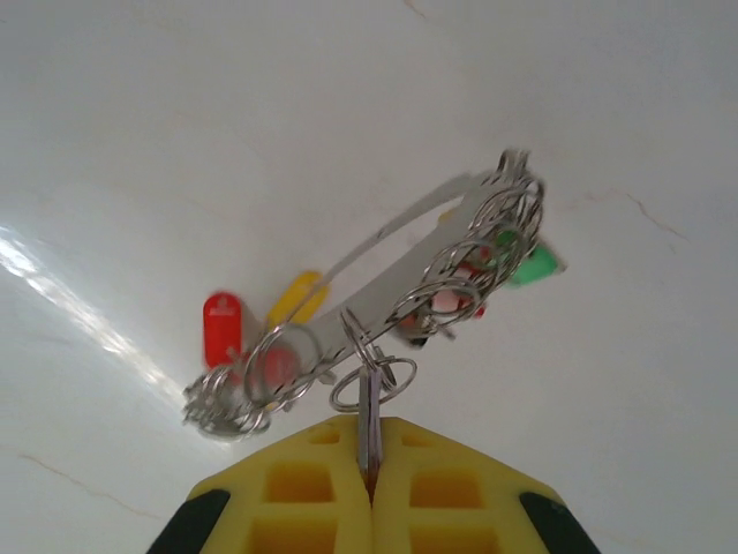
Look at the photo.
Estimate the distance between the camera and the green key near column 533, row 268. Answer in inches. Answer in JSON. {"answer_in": 11.7}
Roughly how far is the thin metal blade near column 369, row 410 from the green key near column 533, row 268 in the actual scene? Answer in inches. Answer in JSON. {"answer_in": 9.5}
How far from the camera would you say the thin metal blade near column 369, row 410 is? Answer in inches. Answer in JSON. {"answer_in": 3.3}
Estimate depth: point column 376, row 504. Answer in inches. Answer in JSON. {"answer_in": 2.4}
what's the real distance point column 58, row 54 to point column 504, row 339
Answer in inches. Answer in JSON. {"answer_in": 12.3}
